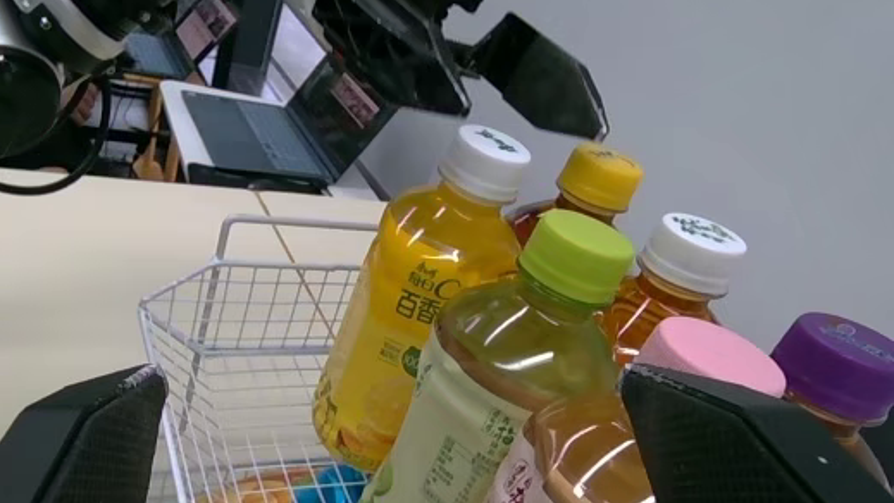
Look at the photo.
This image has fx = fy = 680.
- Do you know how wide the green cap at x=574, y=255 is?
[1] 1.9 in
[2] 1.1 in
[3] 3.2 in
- [2]
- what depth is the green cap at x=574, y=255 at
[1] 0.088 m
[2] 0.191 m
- [2]
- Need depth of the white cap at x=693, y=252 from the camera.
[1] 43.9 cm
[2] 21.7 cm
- [2]
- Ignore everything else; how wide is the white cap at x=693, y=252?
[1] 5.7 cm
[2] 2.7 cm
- [2]
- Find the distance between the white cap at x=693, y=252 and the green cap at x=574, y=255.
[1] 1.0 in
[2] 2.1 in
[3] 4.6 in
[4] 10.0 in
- [2]
